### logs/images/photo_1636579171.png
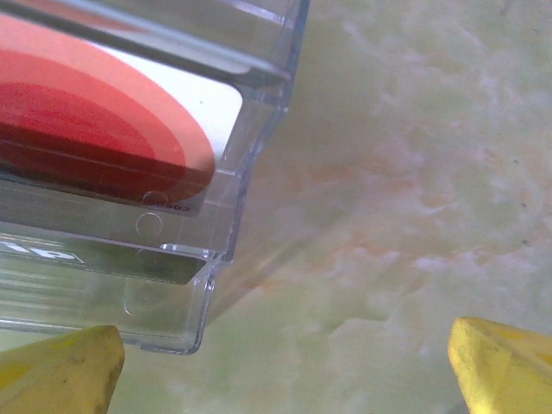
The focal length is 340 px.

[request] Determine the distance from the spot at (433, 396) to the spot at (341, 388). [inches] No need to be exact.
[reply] 2 in
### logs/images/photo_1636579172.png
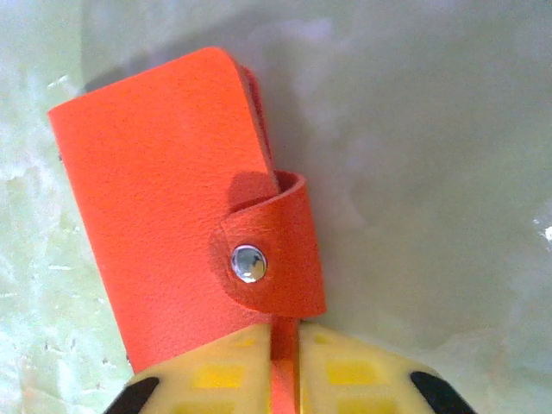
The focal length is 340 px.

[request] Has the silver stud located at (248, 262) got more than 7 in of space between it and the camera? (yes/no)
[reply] No
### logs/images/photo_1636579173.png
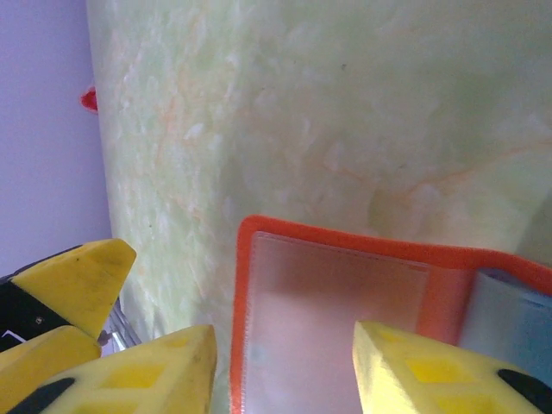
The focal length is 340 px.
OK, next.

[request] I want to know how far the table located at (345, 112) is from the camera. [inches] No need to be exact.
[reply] 5 in
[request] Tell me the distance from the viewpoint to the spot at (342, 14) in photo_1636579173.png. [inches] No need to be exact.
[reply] 5 in
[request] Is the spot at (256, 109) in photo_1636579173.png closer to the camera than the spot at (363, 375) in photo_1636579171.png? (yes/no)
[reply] No
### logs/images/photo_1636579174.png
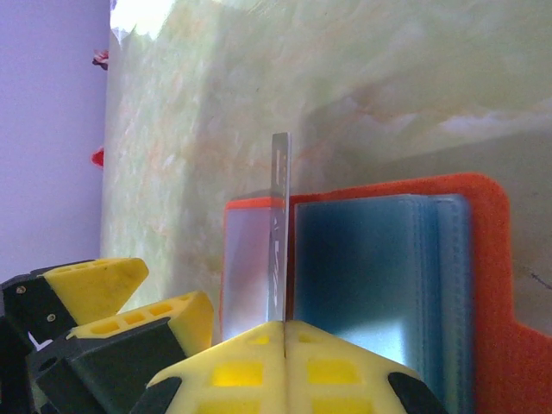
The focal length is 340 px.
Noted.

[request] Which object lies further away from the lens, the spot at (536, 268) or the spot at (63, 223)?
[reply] The spot at (63, 223)
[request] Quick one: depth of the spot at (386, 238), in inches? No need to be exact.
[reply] 3 in
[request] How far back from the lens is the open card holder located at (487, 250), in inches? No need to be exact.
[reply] 3 in
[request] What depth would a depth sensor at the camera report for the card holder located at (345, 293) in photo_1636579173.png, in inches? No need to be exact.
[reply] 4 in
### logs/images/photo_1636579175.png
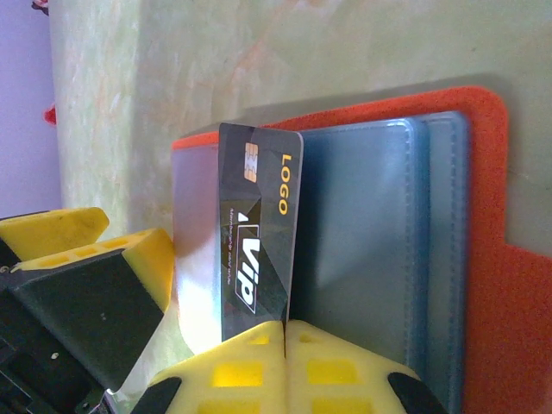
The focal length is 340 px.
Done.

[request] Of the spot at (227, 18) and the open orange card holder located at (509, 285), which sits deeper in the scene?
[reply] The spot at (227, 18)
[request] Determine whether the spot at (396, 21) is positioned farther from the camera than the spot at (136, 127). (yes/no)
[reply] No
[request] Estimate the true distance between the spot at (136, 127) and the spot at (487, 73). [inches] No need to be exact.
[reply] 8 in
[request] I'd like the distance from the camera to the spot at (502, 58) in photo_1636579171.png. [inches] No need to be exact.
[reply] 7 in
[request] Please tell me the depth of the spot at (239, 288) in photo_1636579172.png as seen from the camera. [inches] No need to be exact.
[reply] 3 in
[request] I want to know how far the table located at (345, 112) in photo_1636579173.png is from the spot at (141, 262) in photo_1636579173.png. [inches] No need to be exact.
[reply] 13 in
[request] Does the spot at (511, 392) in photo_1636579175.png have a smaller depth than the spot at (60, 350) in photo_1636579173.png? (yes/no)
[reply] Yes
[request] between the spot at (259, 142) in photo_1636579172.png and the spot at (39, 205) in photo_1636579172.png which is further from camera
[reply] The spot at (39, 205) in photo_1636579172.png
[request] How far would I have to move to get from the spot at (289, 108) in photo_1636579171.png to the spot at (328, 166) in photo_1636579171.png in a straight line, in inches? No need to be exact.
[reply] 1 in
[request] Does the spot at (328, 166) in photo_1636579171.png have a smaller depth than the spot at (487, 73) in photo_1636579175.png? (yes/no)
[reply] No
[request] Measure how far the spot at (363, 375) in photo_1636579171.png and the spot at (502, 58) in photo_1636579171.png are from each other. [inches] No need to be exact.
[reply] 7 in
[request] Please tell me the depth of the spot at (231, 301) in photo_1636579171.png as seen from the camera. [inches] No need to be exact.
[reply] 5 in
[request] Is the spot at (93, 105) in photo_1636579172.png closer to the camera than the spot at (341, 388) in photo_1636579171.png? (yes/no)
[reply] Yes
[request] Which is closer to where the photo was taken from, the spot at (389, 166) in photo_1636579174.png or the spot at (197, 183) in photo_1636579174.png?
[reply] The spot at (389, 166) in photo_1636579174.png
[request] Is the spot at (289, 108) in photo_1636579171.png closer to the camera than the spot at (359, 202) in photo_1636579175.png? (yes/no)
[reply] No
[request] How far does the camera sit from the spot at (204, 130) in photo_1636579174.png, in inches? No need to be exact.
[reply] 9 in
